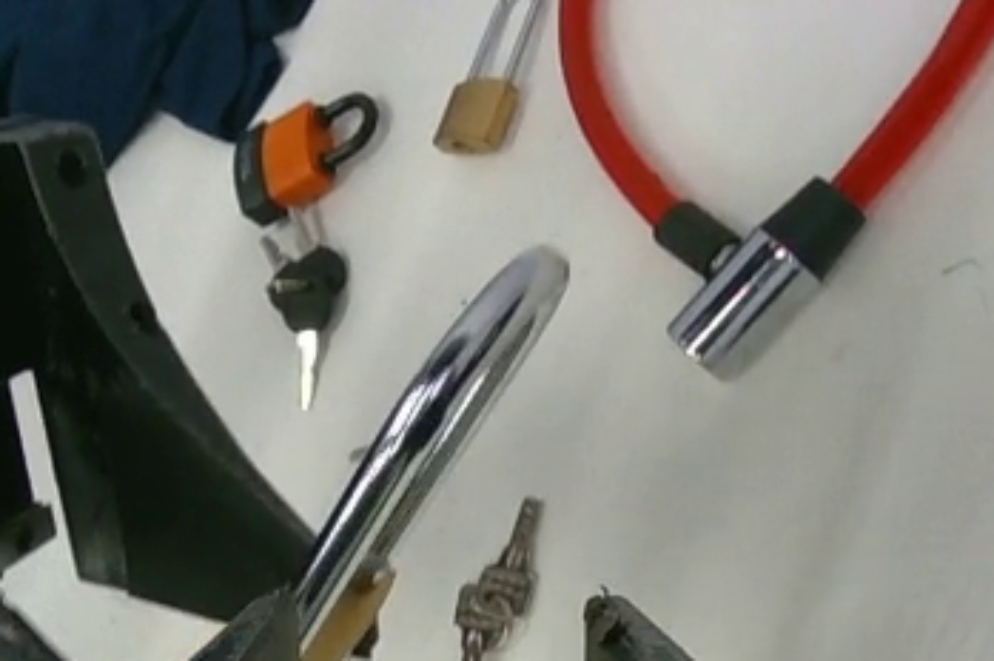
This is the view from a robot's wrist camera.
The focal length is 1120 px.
How far ahead of the fingertips is the padlock at (485, 103), measured along the gripper's pointing direction (centimetres)? Reply in plain English. Answer: The padlock at (485, 103) is 29.5 centimetres ahead.
Tell me which way, left or right, the TCP should go for the padlock at (485, 103). Reply in plain English. Answer: Looks like right.
